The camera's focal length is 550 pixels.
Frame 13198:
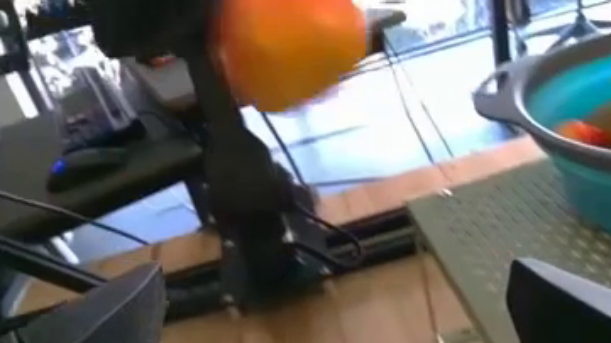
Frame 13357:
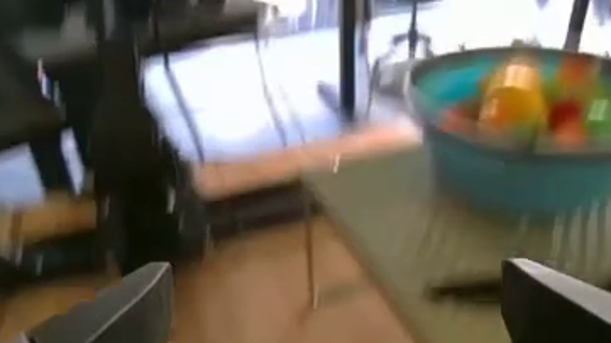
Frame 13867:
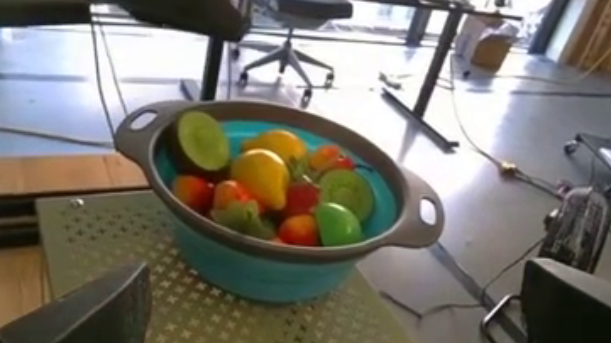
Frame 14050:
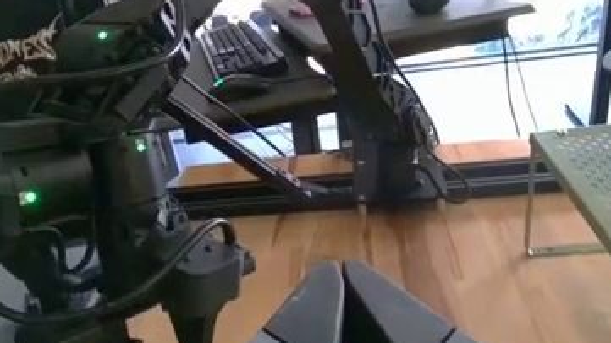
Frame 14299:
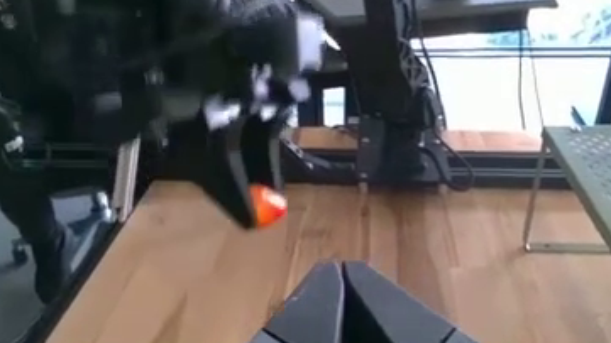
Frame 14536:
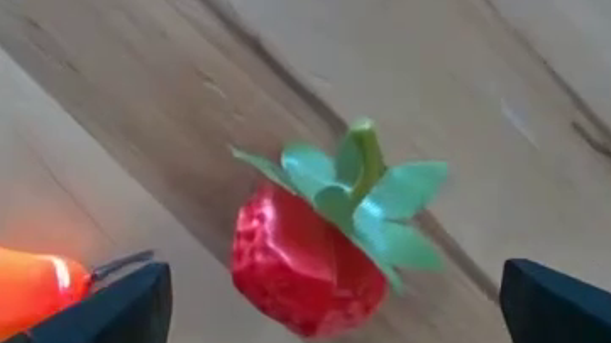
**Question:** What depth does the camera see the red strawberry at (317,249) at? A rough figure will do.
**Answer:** 4 in.

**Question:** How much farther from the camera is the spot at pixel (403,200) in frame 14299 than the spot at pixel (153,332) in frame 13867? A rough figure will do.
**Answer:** 15 in.

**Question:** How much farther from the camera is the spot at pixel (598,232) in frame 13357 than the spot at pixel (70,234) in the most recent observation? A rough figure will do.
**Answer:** 10 in.

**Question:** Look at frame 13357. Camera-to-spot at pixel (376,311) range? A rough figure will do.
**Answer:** 21 in.

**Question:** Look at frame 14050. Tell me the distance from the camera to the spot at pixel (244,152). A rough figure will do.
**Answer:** 30 in.

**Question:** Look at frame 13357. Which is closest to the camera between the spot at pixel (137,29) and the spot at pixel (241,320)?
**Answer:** The spot at pixel (137,29).

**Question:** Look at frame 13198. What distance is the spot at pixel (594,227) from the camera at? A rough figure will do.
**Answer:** 13 in.

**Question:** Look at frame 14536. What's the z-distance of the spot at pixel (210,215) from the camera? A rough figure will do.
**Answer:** 5 in.

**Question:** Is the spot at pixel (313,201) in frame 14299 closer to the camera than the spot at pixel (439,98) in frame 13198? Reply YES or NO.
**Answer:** YES.

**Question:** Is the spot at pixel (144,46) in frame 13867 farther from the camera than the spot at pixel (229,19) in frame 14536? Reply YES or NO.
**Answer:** YES.

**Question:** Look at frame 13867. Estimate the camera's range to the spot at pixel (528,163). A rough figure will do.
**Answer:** 125 in.

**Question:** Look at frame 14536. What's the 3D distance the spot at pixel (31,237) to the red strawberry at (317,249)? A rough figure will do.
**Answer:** 3 in.

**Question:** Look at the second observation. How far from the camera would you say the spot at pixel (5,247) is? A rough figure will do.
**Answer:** 22 in.

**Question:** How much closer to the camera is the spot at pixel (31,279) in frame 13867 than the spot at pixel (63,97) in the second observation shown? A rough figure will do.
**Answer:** 11 in.

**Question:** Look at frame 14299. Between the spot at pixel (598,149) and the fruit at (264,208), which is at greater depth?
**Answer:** The spot at pixel (598,149).

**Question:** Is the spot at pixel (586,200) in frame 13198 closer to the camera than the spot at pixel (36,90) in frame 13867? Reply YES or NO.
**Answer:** YES.

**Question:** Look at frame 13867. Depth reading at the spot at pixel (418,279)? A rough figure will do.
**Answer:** 82 in.

